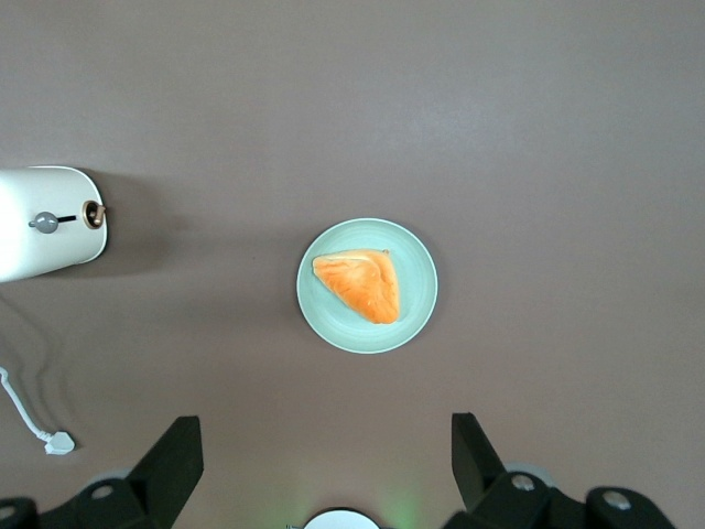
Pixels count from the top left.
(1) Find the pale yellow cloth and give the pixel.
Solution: Not found
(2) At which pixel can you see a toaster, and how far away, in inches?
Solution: (x=29, y=248), 18.5in
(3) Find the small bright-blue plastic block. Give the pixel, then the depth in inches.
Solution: Not in the image
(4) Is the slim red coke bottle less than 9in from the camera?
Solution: Can't see any slim red coke bottle
